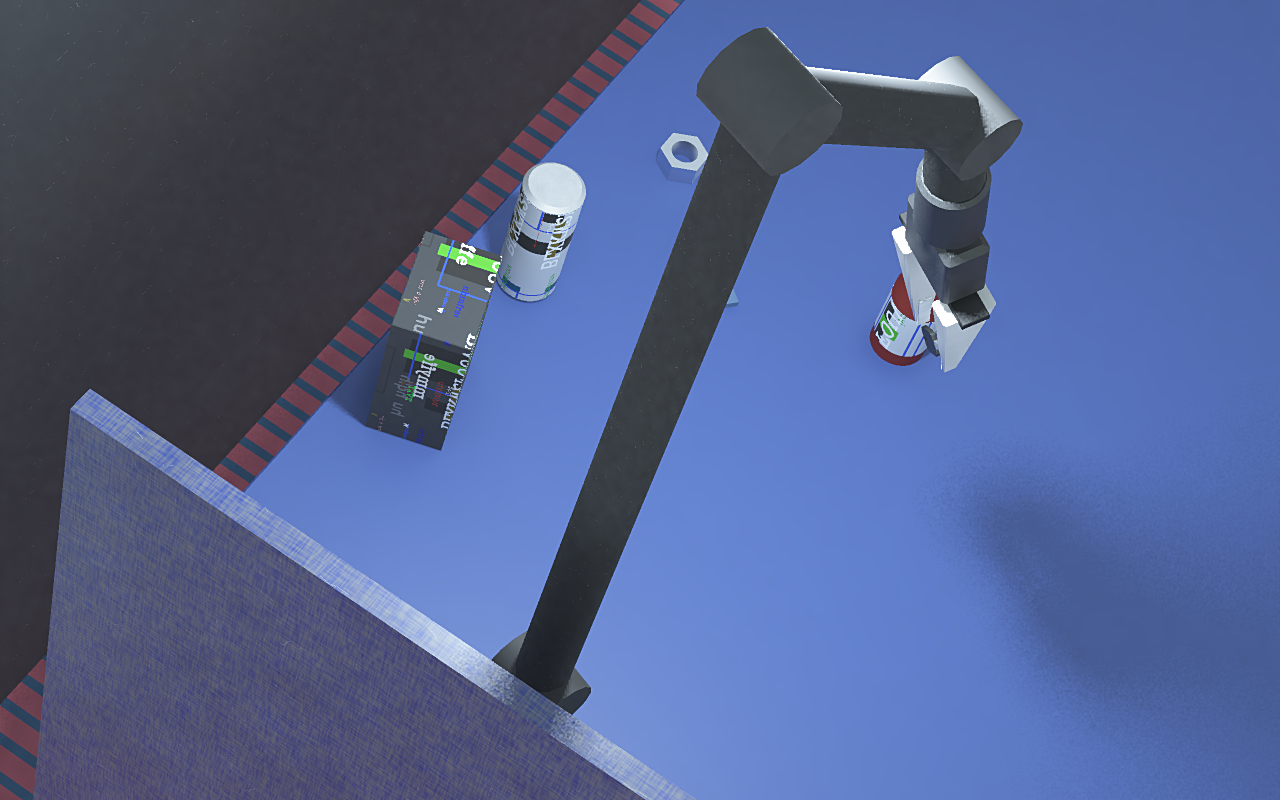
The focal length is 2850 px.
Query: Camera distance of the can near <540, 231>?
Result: ~234 cm
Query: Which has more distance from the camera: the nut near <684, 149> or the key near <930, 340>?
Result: the nut
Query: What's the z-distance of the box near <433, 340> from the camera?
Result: ~221 cm
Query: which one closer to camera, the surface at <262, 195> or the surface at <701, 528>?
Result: the surface at <701, 528>
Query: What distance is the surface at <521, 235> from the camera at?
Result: ~236 cm
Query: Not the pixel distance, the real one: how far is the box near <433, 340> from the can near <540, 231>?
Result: ~18 cm
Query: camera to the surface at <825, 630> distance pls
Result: ~231 cm
